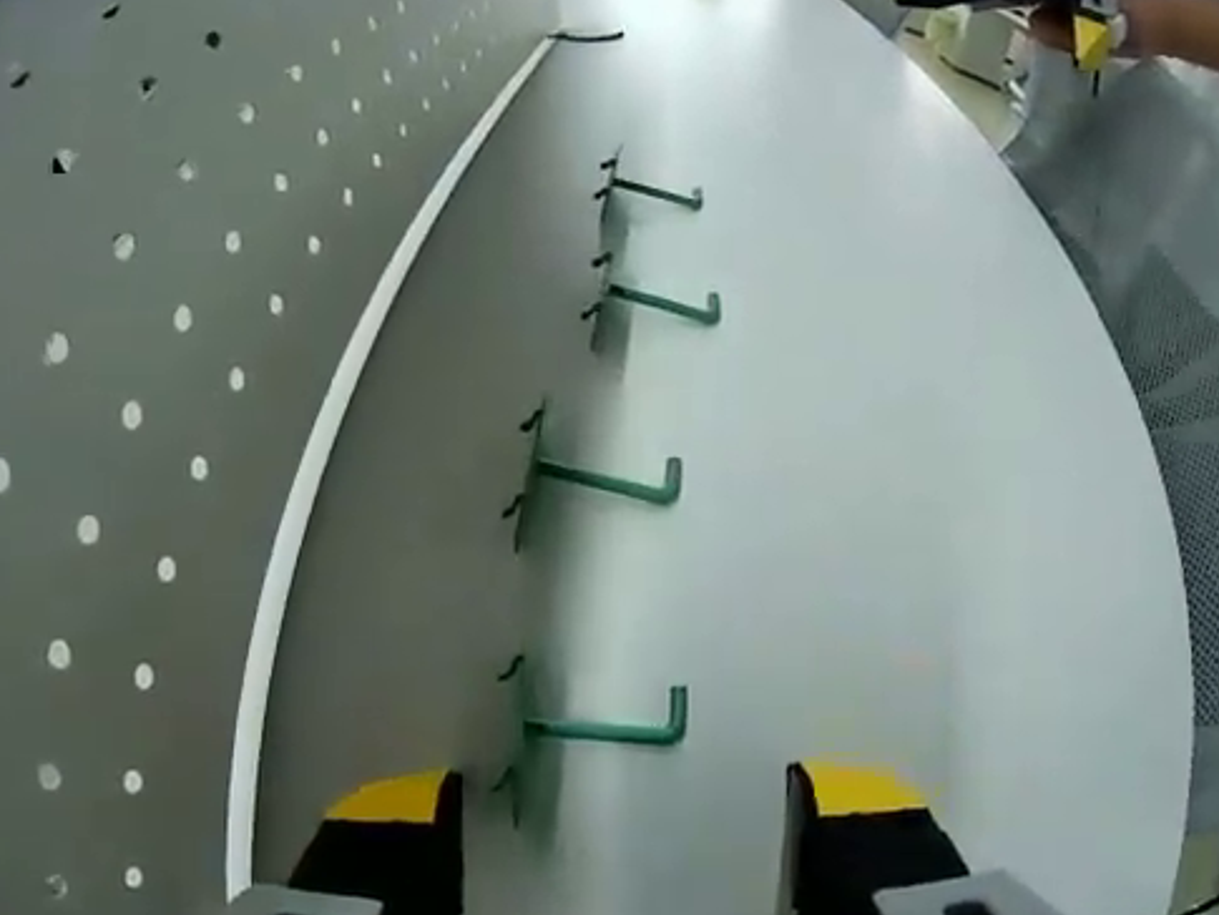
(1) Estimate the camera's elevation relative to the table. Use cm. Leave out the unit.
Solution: 13.6
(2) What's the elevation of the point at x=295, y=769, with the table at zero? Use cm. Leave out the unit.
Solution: 0.0
